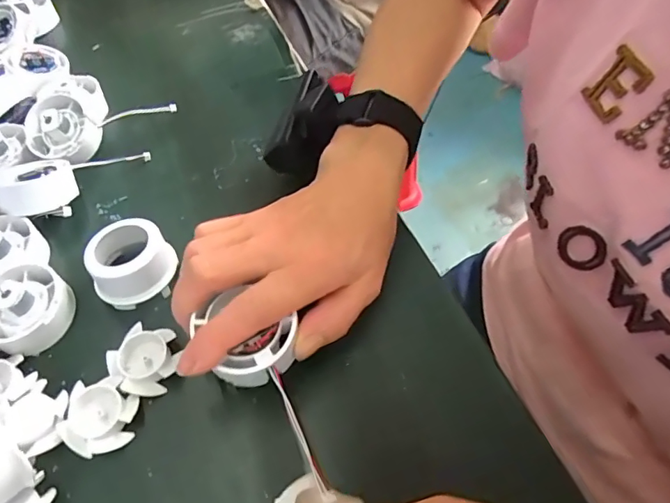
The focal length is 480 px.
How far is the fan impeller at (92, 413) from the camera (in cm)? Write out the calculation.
Edges: (58, 434), (135, 434)
Physical size ≈ 4.1 cm
Size in pixels = 135 − 58 = 77 px
Distance = focal length × physical size / size in pixels = 480 × 4.1 / 77 = 25.6 cm
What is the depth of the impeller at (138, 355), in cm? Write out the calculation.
Edges: (139, 321), (140, 396)
Physical size ≈ 4.3 cm
Size in pixels = √((140 − 139)² + (396 − 321)²) = 75 px
Distance = focal length × physical size / size in pixels = 480 × 4.3 / 75 = 27.5 cm
